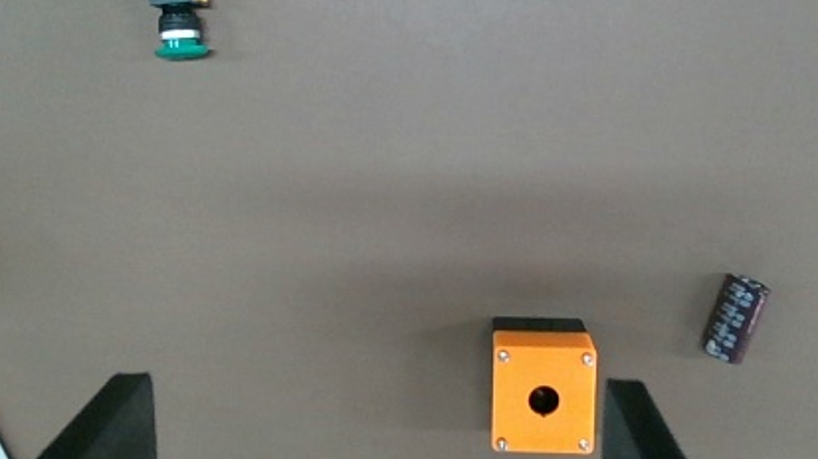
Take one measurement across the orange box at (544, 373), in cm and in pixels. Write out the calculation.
Actual size ~ 9.4 cm
Edges: (543, 451), (546, 318)
Size in pixels = sqrt((546 - 543)**2 + (451 - 318)**2) = 133 px
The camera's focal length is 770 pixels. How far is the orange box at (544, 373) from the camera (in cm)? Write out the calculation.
Distance = focal length * actual size / size in pixels = 770 * 9.4 / 133 = 54.4 cm
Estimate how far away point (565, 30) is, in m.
0.578
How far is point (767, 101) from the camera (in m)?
0.576
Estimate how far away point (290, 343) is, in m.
0.609
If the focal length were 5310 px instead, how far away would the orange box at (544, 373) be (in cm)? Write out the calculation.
Distance = focal length * actual size / size in pixels = 5310 * 9.4 / 133 = 375.3 cm
